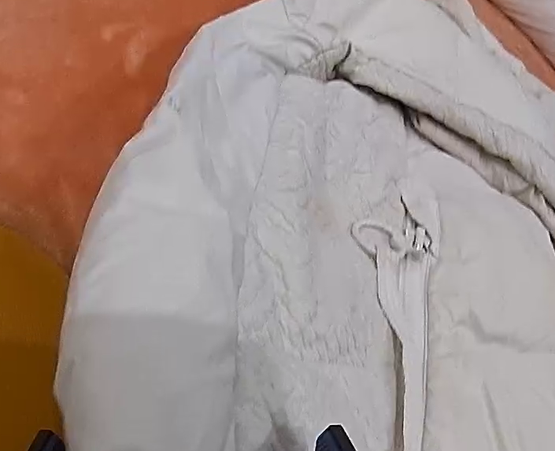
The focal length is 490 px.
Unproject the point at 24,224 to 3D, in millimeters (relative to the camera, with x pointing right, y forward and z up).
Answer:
(-100, 176, 3)

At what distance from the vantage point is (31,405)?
0.127 metres

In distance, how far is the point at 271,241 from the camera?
17.7cm

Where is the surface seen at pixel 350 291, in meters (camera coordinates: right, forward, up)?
(0.028, 0.185, -0.024)

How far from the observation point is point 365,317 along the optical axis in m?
0.181

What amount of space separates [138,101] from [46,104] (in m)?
0.047

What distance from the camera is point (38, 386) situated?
0.131m

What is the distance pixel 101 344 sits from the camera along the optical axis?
4.33 inches

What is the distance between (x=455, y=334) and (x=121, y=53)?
21.8 cm

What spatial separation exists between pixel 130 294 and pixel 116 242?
0.016 metres

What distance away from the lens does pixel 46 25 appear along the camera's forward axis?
232mm

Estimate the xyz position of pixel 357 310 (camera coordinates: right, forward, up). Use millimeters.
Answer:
(31, 181, -31)

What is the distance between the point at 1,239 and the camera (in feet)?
0.494

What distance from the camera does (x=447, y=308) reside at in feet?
0.665

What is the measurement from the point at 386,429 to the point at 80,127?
0.180m

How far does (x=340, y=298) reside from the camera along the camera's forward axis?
0.591 ft
